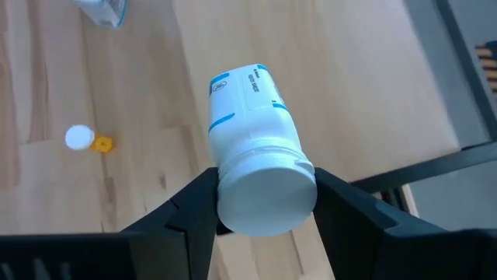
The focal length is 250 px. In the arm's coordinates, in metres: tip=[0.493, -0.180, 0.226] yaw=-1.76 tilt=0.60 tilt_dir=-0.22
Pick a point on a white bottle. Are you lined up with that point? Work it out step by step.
White bottle: at (252, 124)
Where the gripper would land, going straight down: (271, 182)
Gap right in the image: about -0.008 m
Gap up in the image: about 0.023 m
Image right, in the arm's axes = (cos(yaw), sin(yaw)) = (cos(-1.76), sin(-1.76)) = (-0.188, -0.982)
Image up, in the arm's axes = (-sin(yaw), cos(yaw)) = (0.982, -0.188)
Move = gap right * image right + gap up * image up = -0.008 * (-0.188, -0.982) + 0.023 * (0.982, -0.188) = (0.024, 0.004) m
New position = tip + move = (0.493, -0.180) + (0.024, 0.004) = (0.517, -0.176) m
Distance to move = sqrt(0.024^2 + 0.004^2) = 0.024 m
Lined up (within 0.02 m)? 0.024 >= 0.02, so no
